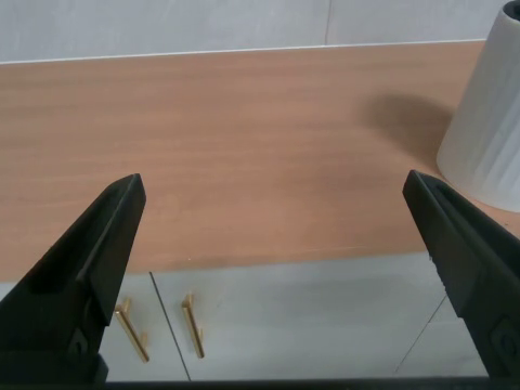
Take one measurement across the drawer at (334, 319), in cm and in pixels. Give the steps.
Actual size ≈ 38.2 cm
Opposite edges: (173, 331), (432, 312)
Size in pixels = sqrt((432 - 173)^2 + (331 - 312)^2) = 260 px
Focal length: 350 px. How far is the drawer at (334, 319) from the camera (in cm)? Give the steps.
Distance from the camera = focal length * actual size / size in pixels = 350 * 38.2 / 260 = 51.4 cm
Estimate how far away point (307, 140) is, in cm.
53.1
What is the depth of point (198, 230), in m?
0.401
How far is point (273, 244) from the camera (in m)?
0.384
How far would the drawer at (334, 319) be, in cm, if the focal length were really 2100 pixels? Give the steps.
Distance from the camera = focal length * actual size / size in pixels = 2100 * 38.2 / 260 = 308.5 cm
